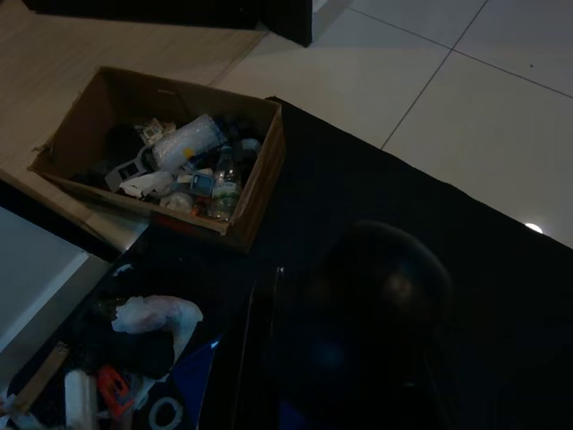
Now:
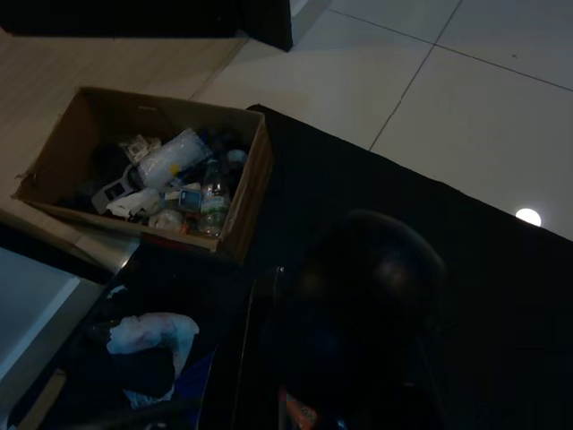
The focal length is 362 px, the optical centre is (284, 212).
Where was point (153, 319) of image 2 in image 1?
[158, 298]
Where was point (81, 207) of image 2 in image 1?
[95, 184]
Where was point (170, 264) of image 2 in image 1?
[177, 247]
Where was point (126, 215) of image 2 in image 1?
[138, 195]
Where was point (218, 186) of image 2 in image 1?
[230, 172]
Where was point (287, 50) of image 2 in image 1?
[306, 46]
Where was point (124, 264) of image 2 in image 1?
[131, 244]
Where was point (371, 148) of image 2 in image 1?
[383, 147]
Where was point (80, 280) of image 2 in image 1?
[88, 256]
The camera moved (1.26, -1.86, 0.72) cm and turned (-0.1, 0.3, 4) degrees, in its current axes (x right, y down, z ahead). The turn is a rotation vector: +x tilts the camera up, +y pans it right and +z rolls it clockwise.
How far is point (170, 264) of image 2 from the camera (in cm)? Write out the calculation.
Same point in image 1: (177, 247)
Lens distortion: small
Without the rotation = (177, 247) rotated by (0.1, -0.3, -4) degrees = (178, 254)
Disparity in y = 254 − 264 = -10 px
Pixels from centre = 254 − 212 = 42 px
Depth = (focal length × move down − pixels from centre × move ahead) / disparity = (362 × (-1.86) − 42 × 0.72) / (-10) = (-673.32 − 30.24) / (-10) = -703.56 / (-10) = 70.4 cm
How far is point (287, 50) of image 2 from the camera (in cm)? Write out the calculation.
Same point in image 1: (306, 46)
Lens distortion: small
Without the rotation = (306, 46) rotated by (0.1, -0.3, -4) degrees = (292, 44)
Disparity in y = 44 − 50 = -6 px, too small to triangulate
Depth by eye ≈ 90.3 cm
